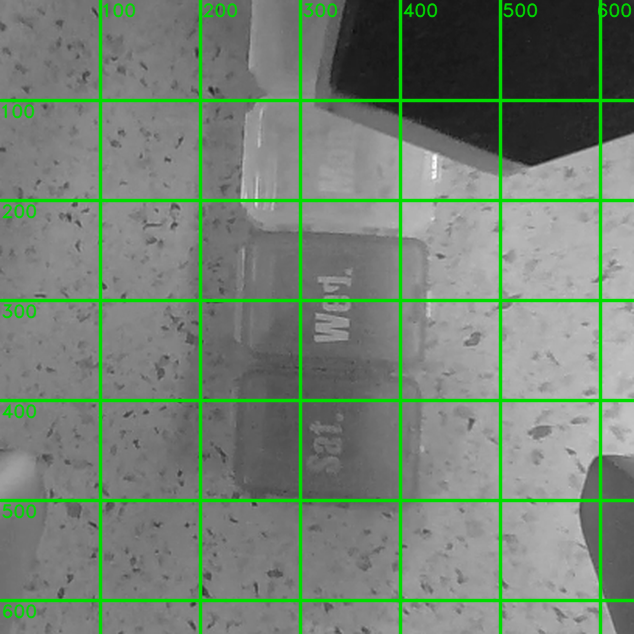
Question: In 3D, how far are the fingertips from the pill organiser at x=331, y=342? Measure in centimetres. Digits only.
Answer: 3.7

